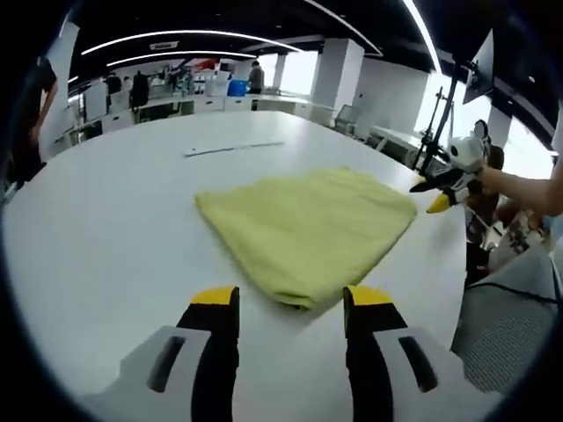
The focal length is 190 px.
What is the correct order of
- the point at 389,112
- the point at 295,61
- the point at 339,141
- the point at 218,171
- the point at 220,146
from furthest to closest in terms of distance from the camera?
the point at 295,61 > the point at 389,112 > the point at 339,141 > the point at 220,146 > the point at 218,171

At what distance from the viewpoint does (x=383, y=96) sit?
3848mm

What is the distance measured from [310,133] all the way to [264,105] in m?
2.93

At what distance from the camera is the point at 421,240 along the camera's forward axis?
268 mm

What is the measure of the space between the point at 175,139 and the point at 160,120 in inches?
15.82

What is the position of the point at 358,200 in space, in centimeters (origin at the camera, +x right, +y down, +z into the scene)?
(12.7, -1.7, 32.9)

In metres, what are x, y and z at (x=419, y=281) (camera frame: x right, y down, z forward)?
(0.174, 0.098, 0.193)

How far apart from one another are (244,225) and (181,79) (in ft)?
19.77

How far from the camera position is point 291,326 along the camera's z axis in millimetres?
138

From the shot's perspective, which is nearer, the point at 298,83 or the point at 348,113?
the point at 348,113

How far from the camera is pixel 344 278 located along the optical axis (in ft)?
0.61

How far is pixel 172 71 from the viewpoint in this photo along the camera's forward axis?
351.7cm

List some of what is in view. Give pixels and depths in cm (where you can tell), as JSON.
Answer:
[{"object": "yellow garment", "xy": [308, 230], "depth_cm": 23.7}, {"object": "white counter", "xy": [106, 229]}]

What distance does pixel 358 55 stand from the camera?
128.59 inches

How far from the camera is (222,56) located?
513.0 centimetres

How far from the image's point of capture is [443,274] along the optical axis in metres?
0.21

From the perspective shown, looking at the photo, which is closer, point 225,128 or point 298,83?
point 225,128

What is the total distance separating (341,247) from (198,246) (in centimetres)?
17.1
